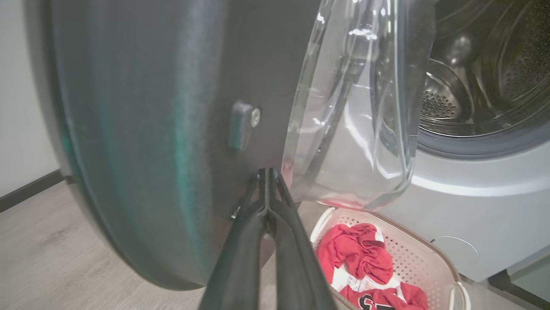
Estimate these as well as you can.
viewer distance to pixel [57, 188] = 26 inches
pixel [464, 237] observed depth = 19 inches
real distance pixel [420, 297] to pixel [398, 257] = 4 inches
camera depth of pixel [398, 257] = 20 inches
dist pixel [464, 237] to pixel [57, 188] = 46 inches
camera range to pixel [40, 236] = 21 inches
